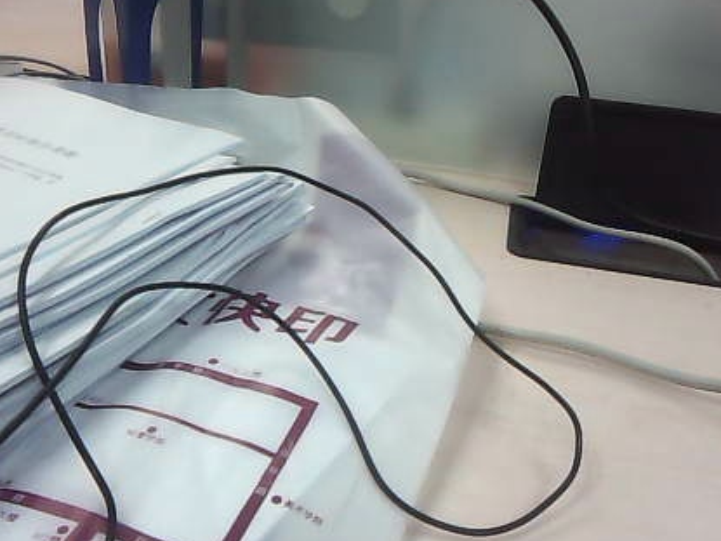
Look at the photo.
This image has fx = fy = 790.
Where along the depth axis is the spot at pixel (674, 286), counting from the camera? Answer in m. 0.527 meters.
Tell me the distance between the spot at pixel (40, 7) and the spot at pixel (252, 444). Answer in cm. About 100.4 centimeters, straight-line.
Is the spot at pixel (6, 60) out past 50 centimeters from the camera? Yes.
